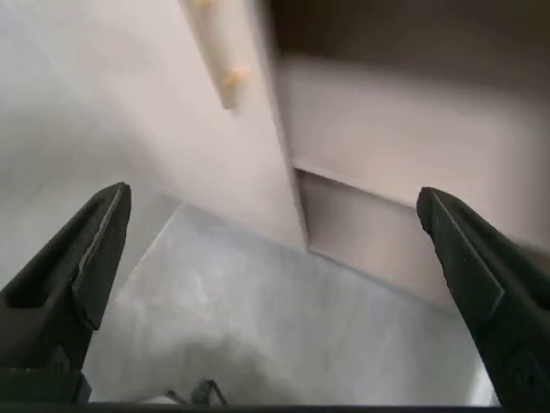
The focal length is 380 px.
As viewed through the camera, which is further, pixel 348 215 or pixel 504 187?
pixel 348 215

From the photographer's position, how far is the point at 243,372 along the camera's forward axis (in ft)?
2.675

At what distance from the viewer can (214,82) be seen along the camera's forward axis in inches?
15.93

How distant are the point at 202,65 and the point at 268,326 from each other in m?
0.620

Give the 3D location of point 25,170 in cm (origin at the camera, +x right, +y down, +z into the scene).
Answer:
(-44.2, -6.4, 63.1)

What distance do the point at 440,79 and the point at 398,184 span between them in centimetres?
21.3

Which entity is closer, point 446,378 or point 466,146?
point 466,146

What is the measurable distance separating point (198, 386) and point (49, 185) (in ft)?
1.729

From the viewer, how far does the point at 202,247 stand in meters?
0.985

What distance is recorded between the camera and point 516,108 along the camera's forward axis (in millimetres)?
558

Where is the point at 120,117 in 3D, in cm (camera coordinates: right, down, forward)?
(-28.1, -16.2, 66.2)

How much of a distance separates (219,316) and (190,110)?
54.1 centimetres

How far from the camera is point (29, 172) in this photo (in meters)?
0.639

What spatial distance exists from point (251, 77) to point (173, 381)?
71.5 centimetres

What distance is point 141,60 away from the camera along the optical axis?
1.523 ft

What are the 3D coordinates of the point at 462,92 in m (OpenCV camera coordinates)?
(0.285, -0.174, 0.589)

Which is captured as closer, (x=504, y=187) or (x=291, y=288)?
(x=504, y=187)

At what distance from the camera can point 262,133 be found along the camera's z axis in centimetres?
49.0

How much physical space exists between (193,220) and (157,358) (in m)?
0.362

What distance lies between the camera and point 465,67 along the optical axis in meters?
0.614

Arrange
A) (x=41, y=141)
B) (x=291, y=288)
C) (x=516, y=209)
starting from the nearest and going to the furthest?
(x=516, y=209) → (x=41, y=141) → (x=291, y=288)

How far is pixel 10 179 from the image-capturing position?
2.018 ft

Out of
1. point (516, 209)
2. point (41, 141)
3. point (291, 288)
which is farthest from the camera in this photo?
point (291, 288)
